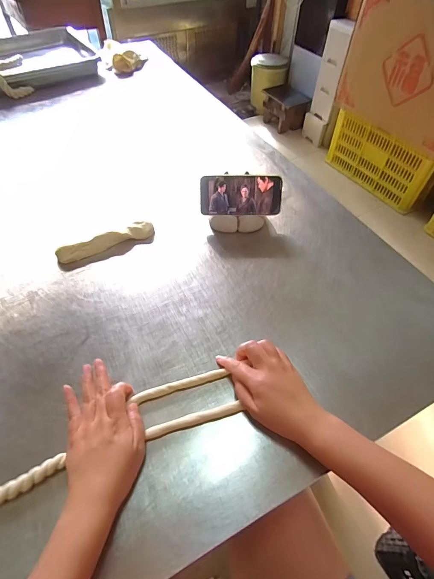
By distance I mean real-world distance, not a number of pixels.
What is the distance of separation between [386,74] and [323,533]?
1.763 metres

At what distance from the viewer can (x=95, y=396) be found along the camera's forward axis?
0.400 meters

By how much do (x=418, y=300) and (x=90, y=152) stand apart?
33.18 inches

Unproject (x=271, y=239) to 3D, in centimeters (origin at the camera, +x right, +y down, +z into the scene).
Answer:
(10.4, -9.6, 61.8)

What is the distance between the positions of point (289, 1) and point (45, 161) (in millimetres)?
2273

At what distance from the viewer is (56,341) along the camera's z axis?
0.471 metres

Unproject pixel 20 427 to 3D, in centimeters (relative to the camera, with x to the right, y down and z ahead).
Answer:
(-24.3, 17.0, 39.8)

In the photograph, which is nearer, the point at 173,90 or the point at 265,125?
the point at 173,90

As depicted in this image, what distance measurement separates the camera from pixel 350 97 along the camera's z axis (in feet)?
5.387

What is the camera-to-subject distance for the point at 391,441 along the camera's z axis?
3.287 feet

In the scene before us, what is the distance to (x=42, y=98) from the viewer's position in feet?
3.321

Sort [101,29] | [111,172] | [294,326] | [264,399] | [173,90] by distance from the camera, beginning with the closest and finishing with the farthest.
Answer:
1. [264,399]
2. [294,326]
3. [111,172]
4. [173,90]
5. [101,29]

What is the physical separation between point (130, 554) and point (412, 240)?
182.5 cm

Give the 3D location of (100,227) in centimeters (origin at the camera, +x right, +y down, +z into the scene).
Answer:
(-22.6, -12.0, 62.4)

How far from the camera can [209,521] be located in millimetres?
355

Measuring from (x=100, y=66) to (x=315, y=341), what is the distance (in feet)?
3.911

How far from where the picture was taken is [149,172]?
80.3 cm

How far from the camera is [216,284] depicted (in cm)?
54.3

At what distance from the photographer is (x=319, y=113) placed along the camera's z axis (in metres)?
2.025

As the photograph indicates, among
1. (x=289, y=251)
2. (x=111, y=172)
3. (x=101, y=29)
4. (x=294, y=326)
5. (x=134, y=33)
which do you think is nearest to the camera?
(x=294, y=326)

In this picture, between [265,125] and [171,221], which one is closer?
[171,221]

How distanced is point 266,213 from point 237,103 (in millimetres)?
2290

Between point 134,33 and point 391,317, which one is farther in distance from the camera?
point 134,33
